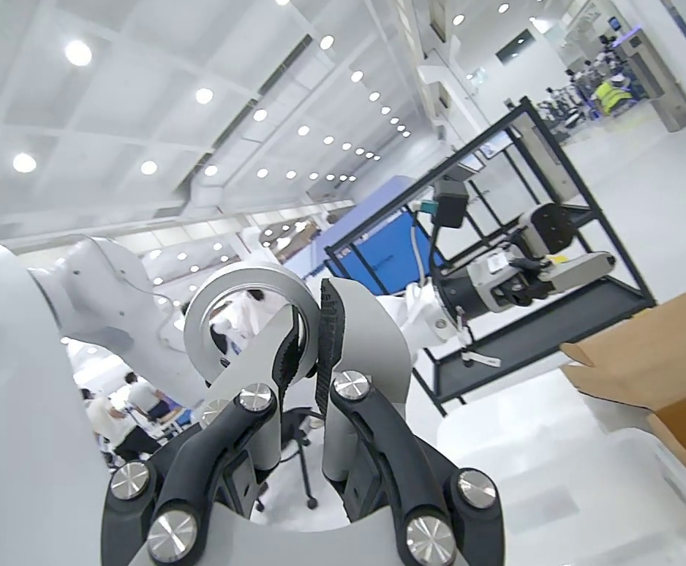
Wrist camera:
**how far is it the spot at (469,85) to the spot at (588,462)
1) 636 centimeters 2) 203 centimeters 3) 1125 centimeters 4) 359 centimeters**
1) 636 centimeters

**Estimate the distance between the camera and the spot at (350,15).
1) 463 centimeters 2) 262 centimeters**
1) 463 centimeters

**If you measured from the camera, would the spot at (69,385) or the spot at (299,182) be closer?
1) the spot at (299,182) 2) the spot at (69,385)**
2) the spot at (69,385)

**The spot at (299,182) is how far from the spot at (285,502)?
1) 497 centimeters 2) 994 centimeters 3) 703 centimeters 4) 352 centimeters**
1) 497 centimeters

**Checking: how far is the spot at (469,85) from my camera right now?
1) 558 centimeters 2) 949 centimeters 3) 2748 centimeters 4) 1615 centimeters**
1) 558 centimeters

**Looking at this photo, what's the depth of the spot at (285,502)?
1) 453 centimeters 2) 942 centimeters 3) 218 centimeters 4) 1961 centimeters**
3) 218 centimeters

